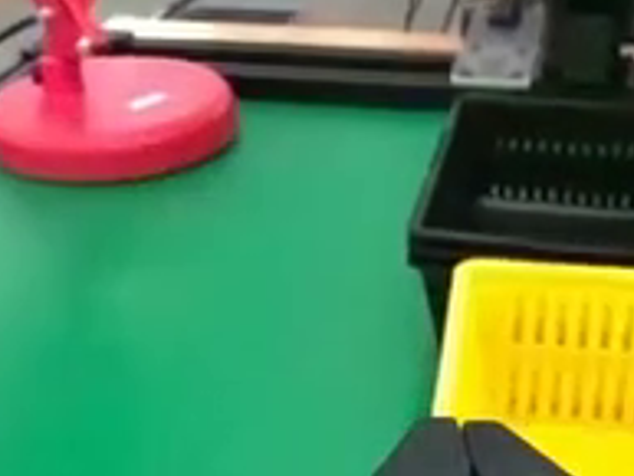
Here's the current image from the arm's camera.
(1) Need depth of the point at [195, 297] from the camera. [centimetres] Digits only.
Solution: 49.1
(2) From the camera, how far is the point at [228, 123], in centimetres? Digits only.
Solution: 64.9
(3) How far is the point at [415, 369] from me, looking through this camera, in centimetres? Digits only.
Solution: 43.2
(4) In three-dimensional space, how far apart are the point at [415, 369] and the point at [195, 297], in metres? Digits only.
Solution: 0.116
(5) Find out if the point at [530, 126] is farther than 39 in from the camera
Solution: No.
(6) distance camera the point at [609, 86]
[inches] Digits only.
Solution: 26.1
